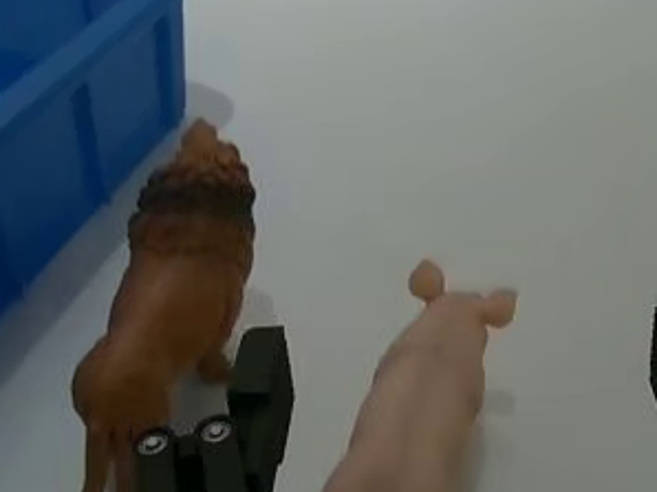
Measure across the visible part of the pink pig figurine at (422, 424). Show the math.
Real span ≈ 2.8 cm
Opposite edges: (364, 403), (469, 442)
Apparent span = √((469 - 364)² + (442 - 403)²) = 112 px
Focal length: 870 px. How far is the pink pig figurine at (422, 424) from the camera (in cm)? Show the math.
Distance from the camera = focal length · real span / apparent span = 870 · 2.8 / 112 = 21.8 cm
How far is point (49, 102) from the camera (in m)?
0.246
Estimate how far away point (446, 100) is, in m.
0.382
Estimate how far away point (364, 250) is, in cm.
30.7
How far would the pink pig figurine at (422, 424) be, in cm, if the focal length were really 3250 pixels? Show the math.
Distance from the camera = focal length · real span / apparent span = 3250 · 2.8 / 112 = 81.2 cm
